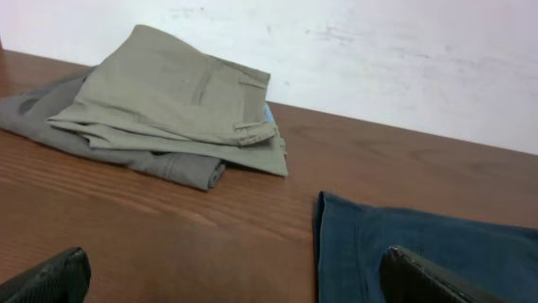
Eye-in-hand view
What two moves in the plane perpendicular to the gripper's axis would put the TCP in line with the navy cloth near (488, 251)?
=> Move 283 millimetres right and 175 millimetres down.
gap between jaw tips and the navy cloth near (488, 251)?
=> 384 millimetres from the fingertips.
